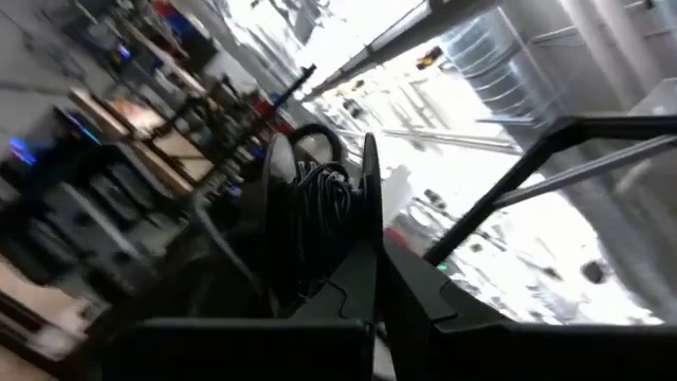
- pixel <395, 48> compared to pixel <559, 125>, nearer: Pixel <559, 125>
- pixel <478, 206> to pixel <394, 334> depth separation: 62.4cm
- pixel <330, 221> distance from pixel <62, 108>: 260.0cm
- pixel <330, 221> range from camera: 11.7cm
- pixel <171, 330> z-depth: 3.5cm
